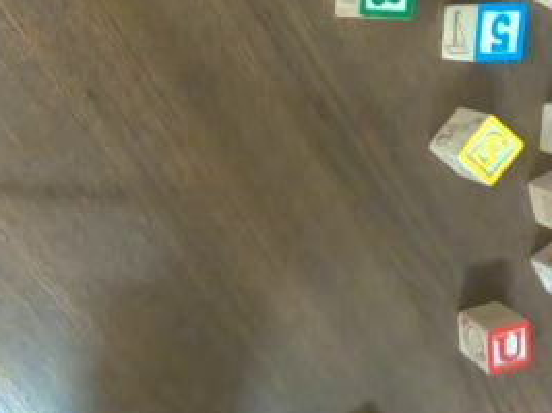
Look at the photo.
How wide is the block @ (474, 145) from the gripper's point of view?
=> about 4.2 cm
